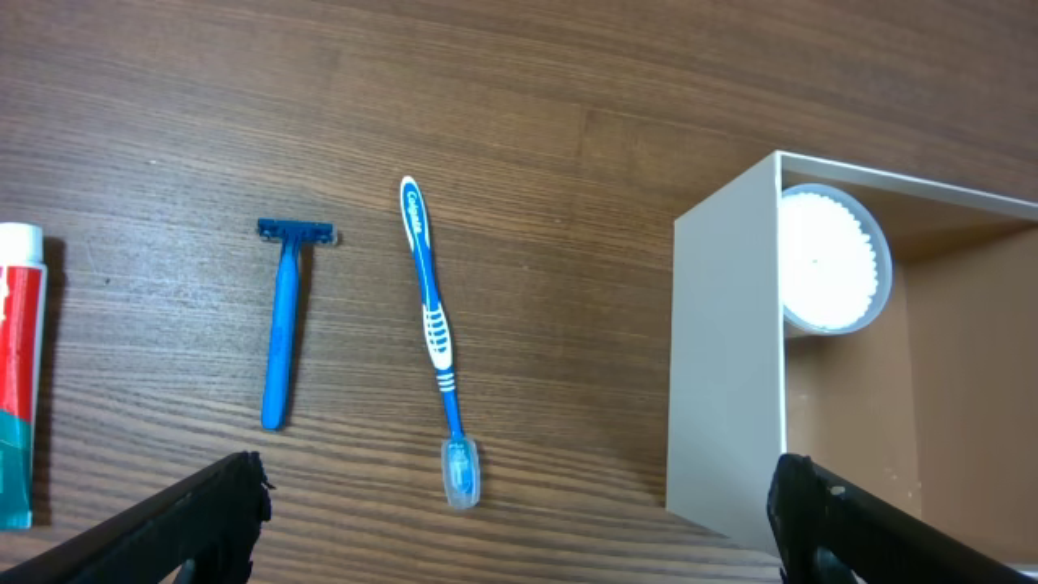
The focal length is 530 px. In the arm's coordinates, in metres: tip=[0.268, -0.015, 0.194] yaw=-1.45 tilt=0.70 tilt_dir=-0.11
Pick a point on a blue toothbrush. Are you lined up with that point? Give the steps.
Blue toothbrush: pixel (459, 453)
Spot straight below the gripper: (447, 435)
Error right in the image ≈ 0.006 m
Error up in the image ≈ -0.009 m
Image right, in the arm's axes = (cos(yaw), sin(yaw)) = (cos(-1.45), sin(-1.45)) = (0.121, -0.993)
Image up, in the arm's axes = (-sin(yaw), cos(yaw)) = (0.993, 0.121)
Move = error right * image right + error up * image up = 0.006 * (0.121, -0.993) + (-0.009) * (0.993, 0.121) = (-0.008, -0.007) m
New position = tip + move = (0.268, -0.015) + (-0.008, -0.007) = (0.260, -0.022) m
Length of the move = sqrt((-0.008)^2 + (-0.007)^2) = 0.011 m
Lined up (within 0.02 m)? 0.011 < 0.02, so yes
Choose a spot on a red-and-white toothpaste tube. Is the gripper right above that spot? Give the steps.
Red-and-white toothpaste tube: pixel (23, 270)
Spot straight below the gripper: (447, 435)
Error right in the image ≈ -0.207 m
Error up in the image ≈ 0.077 m
Image right, in the arm's axes = (cos(yaw), sin(yaw)) = (cos(-1.45), sin(-1.45)) = (0.121, -0.993)
Image up, in the arm's axes = (-sin(yaw), cos(yaw)) = (0.993, 0.121)
Move = error right * image right + error up * image up = -0.207 * (0.121, -0.993) + 0.077 * (0.993, 0.121) = (0.051, 0.215) m
New position = tip + move = (0.268, -0.015) + (0.051, 0.215) = (0.319, 0.200) m
Length of the move = sqrt(0.051^2 + 0.215^2) = 0.221 m
Lined up (within 0.02 m)? 0.221 >= 0.02, so no
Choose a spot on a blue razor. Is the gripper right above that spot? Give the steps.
Blue razor: pixel (300, 234)
Spot straight below the gripper: (447, 435)
Error right in the image ≈ -0.085 m
Error up in the image ≈ 0.107 m
Image right, in the arm's axes = (cos(yaw), sin(yaw)) = (cos(-1.45), sin(-1.45)) = (0.121, -0.993)
Image up, in the arm's axes = (-sin(yaw), cos(yaw)) = (0.993, 0.121)
Move = error right * image right + error up * image up = -0.085 * (0.121, -0.993) + 0.107 * (0.993, 0.121) = (0.096, 0.097) m
New position = tip + move = (0.268, -0.015) + (0.096, 0.097) = (0.364, 0.082) m
Length of the move = sqrt(0.096^2 + 0.097^2) = 0.136 m
Lined up (within 0.02 m)? 0.136 >= 0.02, so no
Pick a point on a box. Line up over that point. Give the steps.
Box: pixel (899, 399)
Spot straight below the gripper: (447, 435)
Error right in the image ≈ 0.307 m
Error up in the image ≈ 0.021 m
Image right, in the arm's axes = (cos(yaw), sin(yaw)) = (cos(-1.45), sin(-1.45)) = (0.121, -0.993)
Image up, in the arm's axes = (-sin(yaw), cos(yaw)) = (0.993, 0.121)
Move = error right * image right + error up * image up = 0.307 * (0.121, -0.993) + 0.021 * (0.993, 0.121) = (0.058, -0.302) m
New position = tip + move = (0.268, -0.015) + (0.058, -0.302) = (0.326, -0.317) m
Length of the move = sqrt(0.058^2 + (-0.302)^2) = 0.308 m
Already lined up (within 0.02 m)? 0.308 >= 0.02, so no
